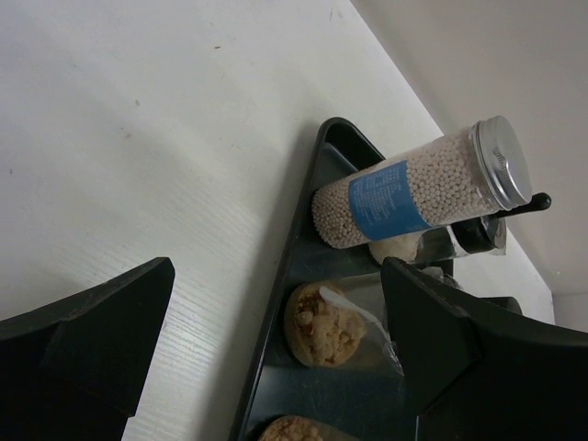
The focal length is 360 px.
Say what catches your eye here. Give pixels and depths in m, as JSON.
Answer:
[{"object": "blue-labelled jar", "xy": [413, 188], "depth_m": 0.238}]

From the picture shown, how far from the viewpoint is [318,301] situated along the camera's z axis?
0.25 meters

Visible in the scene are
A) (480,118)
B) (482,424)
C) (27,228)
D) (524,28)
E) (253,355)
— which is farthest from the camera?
(480,118)

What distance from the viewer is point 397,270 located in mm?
127

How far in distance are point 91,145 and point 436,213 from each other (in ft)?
0.70

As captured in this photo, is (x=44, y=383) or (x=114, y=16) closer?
(x=44, y=383)

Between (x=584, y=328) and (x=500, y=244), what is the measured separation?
710 millimetres

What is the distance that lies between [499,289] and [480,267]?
0.07 meters

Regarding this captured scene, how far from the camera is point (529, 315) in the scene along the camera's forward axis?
0.65 m

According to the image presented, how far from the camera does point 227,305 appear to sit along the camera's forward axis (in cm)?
23.0

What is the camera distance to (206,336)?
0.708ft

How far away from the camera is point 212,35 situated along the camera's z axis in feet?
0.90

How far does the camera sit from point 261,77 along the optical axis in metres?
0.30

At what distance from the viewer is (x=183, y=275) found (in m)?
0.21

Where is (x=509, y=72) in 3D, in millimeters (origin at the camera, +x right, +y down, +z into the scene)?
(299, -207, 477)

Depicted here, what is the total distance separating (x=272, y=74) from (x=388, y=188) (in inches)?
5.87

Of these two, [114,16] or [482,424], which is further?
[114,16]

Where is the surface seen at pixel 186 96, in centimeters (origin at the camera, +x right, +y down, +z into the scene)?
(-7.0, -8.9, 24.6)
